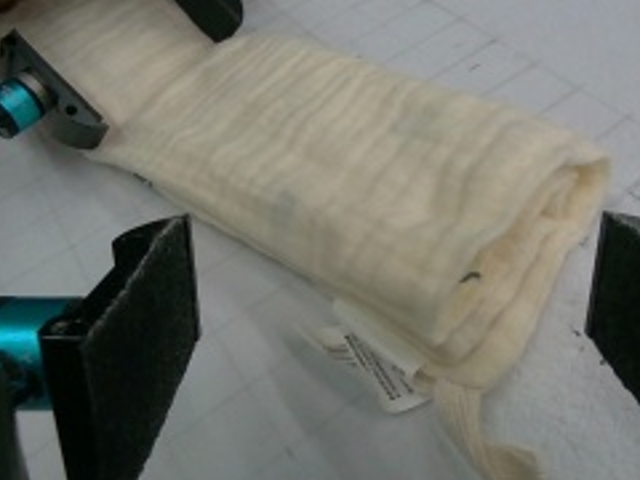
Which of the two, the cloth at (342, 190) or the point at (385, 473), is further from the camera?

It's the cloth at (342, 190).

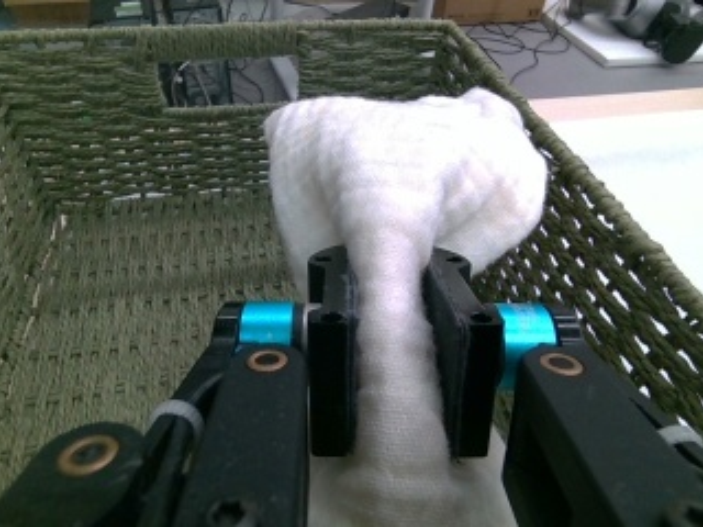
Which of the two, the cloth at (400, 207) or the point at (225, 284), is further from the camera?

It's the point at (225, 284).

